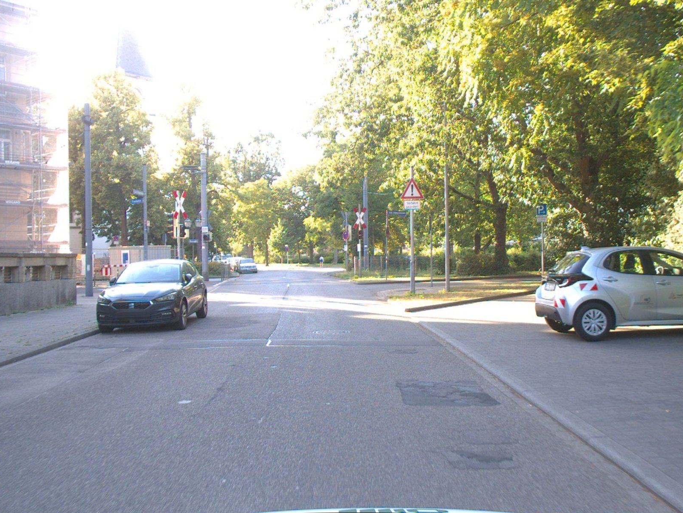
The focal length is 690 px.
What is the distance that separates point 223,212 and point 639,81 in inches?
2183

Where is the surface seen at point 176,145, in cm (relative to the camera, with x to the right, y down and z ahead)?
(-1410, -905, 5943)

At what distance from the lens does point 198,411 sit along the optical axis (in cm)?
691

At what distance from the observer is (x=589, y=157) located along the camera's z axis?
990 inches

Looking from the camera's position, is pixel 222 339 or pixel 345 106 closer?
pixel 222 339

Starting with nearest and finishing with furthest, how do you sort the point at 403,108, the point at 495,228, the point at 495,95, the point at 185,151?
the point at 495,95 → the point at 403,108 → the point at 495,228 → the point at 185,151

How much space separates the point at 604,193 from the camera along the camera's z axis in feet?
81.3

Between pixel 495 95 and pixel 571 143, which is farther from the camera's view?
pixel 571 143

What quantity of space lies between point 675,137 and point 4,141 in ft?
121

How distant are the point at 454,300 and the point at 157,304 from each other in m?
9.68

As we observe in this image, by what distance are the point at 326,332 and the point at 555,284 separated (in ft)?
15.1

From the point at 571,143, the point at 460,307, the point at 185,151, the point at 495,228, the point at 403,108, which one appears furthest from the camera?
the point at 185,151

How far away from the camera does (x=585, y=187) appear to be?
24031 mm

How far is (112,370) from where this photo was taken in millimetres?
9696

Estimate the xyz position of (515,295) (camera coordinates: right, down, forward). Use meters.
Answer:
(5.88, 1.23, 23.11)

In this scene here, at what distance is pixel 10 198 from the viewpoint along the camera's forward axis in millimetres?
38184

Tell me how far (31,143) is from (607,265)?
3448 centimetres

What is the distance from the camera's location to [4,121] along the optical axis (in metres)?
37.6

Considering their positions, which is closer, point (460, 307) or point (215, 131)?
point (460, 307)

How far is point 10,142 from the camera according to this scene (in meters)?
38.2

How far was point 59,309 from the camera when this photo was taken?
769 inches

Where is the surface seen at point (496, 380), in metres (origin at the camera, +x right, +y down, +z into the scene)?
(1.94, 1.47, 8.58)

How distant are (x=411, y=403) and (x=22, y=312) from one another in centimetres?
1422
